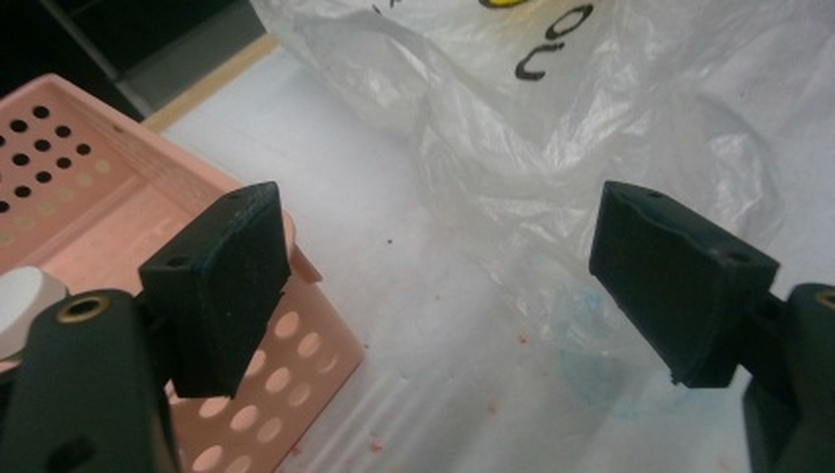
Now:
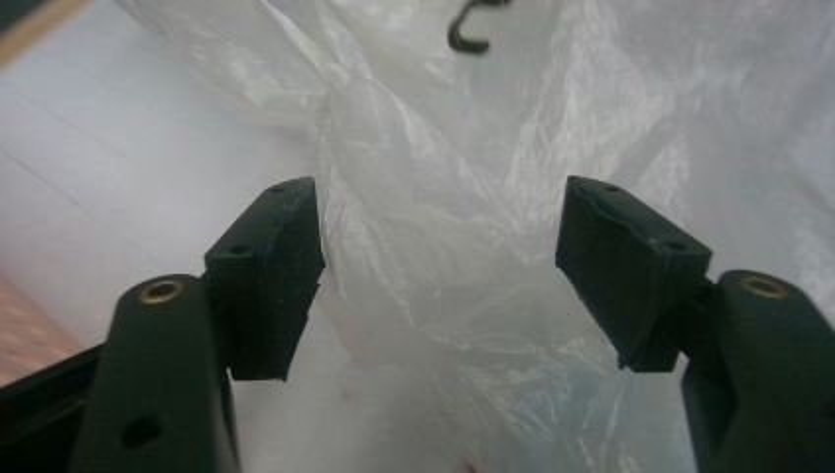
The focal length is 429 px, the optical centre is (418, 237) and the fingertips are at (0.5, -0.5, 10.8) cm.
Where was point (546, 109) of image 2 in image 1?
[579, 105]
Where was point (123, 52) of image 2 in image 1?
[287, 86]
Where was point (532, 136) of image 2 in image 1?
[568, 125]
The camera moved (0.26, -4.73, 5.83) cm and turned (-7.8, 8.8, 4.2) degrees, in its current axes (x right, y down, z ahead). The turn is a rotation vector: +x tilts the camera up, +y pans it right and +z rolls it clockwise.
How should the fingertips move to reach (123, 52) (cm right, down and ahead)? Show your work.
Same point in image 1: (287, 86)
Lens distortion: small
With the camera's turn undone = (287, 86) rotated by (7.8, -8.8, -4.2) degrees = (185, 18)
Parallax in x = 185 - 123 = 62 px
Pixels from centre = 185 - 418 = -233 px
Depth = (focal length · move right - pixels from centre · move ahead) / parallax = (429 · 0.26 - (-233) · 5.83) / 62 = (111.54 - (-1358.39)) / 62 = 1469.93 / 62 = 23.7 cm
Right of the camera ≈ -16.5 cm
Down from the camera ≈ -10.4 cm
Offset = (right, down, depth) - fingertips = (-16.5, -10.4, 23.7) - (0.5, -0.5, 10.8) = (-17.0, -9.9, 12.9) cm
Between the fingers? no
